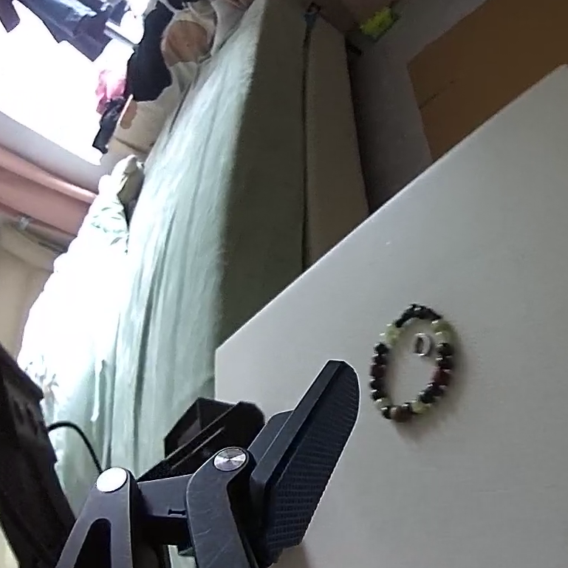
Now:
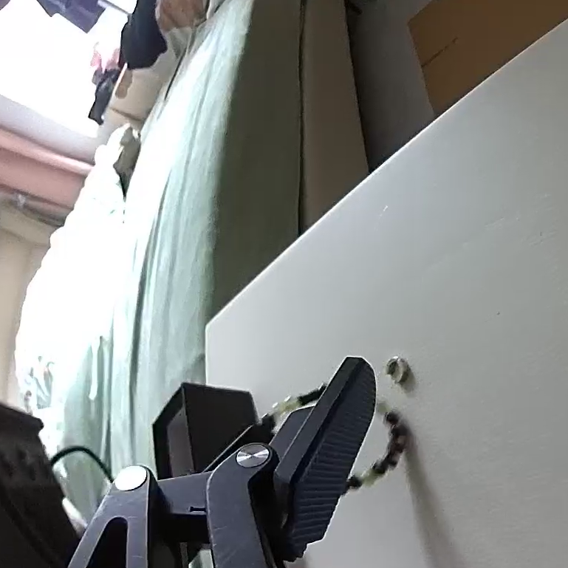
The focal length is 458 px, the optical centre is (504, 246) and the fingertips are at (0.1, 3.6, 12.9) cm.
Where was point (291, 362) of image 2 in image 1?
[300, 381]
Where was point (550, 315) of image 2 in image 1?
[533, 335]
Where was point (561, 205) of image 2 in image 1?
[543, 239]
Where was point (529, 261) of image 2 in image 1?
[515, 287]
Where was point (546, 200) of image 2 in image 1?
[530, 235]
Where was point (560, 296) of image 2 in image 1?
[542, 318]
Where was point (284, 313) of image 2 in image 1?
[291, 340]
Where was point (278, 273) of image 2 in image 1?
[285, 303]
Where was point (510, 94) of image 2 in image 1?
[496, 145]
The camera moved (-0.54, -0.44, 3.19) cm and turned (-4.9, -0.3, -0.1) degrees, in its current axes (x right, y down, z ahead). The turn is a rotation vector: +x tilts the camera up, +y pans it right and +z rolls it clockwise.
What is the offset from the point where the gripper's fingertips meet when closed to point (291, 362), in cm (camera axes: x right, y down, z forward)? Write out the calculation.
Match in image 1: (300, 381)
Lens distortion: too large to triangulate
Estimated depth ≈ 27.0 cm
Right of the camera ≈ -14.0 cm
Down from the camera ≈ 7.6 cm
From the fingertips = (right, down, depth) - fingertips = (-14.0, 7.6, 27.0) - (0.1, 3.6, 12.9) = (-14.1, 4.0, 14.1) cm
Between the fingers? no
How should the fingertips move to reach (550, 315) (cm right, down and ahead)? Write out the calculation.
Match in image 1: (533, 335)
Lens distortion: small
With the camera's turn undone = (533, 335) rotated by (4.9, 0.3, 0.1) degrees = (535, 295)
Disparity in y = 295 - 315 = -20 px
Pixels from centre = 295 - 246 = 49 px
Depth = (focal length · move down - pixels from centre · move ahead) / disparity = (458 · (-0.44) - 49 · 3.19) / (-20) = (-201.52 - 156.31) / (-20) = -357.83 / (-20) = 17.9 cm
Right of the camera = (x - centre x) · depth / focal length = (550 - 504) · 17.9 / 458 = 1.8 cm
Down from the camera = (y - centre y) · depth / focal length = (315 - 246) · 17.9 / 458 = 2.7 cm
From the fingertips = (right, down, depth) - fingertips = (1.8, 2.7, 17.9) - (0.1, 3.6, 12.9) = (1.7, -0.9, 5.0) cm
Between the fingers? no
